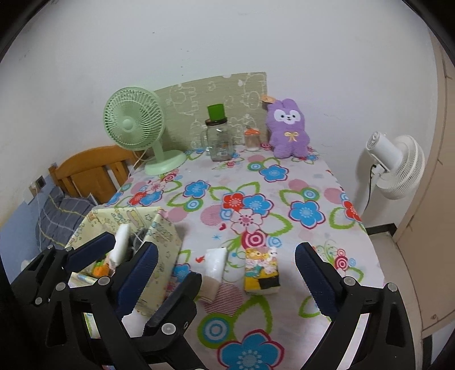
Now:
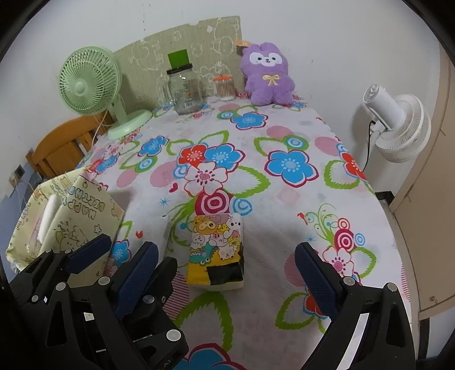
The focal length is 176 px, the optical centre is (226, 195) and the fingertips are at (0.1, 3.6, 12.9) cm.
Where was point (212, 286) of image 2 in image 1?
[261, 290]
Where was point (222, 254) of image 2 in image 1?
[266, 271]
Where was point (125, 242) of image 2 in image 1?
[186, 265]
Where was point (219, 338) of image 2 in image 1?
[264, 325]
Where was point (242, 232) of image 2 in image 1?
[277, 258]
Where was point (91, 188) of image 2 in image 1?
[165, 223]
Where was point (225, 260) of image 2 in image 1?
[268, 275]
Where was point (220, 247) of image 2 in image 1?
[265, 267]
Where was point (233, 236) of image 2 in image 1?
[272, 260]
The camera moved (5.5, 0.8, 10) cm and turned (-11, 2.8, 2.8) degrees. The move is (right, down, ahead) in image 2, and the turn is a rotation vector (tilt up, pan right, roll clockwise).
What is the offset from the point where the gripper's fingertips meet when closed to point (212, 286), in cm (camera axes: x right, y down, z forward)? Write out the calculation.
In image 1: (261, 290)
Lens distortion: too large to triangulate
Depth by eye ≈ 13.6 cm
Right of the camera ≈ -1.2 cm
Down from the camera ≈ 7.9 cm
From the fingertips = (right, down, depth) − fingertips = (-1.2, 7.9, 13.6) − (0.1, 3.6, 12.9) = (-1.3, 4.3, 0.7) cm
Between the fingers? no
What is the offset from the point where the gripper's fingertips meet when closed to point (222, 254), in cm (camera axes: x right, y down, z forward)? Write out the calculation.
In image 1: (266, 271)
Lens distortion: too large to triangulate
Depth by eye ≈ 15.1 cm
Right of the camera ≈ -0.3 cm
Down from the camera ≈ 5.3 cm
From the fingertips = (right, down, depth) − fingertips = (-0.3, 5.3, 15.1) − (0.1, 3.6, 12.9) = (-0.4, 1.7, 2.2) cm
Between the fingers? no
